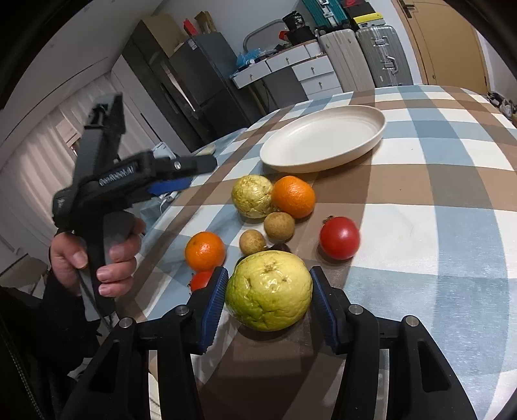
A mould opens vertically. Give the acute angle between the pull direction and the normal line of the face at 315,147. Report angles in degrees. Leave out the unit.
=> 1
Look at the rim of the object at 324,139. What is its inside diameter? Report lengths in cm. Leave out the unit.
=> 19.3
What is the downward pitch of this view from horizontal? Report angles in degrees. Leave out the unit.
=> 33
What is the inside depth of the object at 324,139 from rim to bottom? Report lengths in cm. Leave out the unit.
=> 2.4
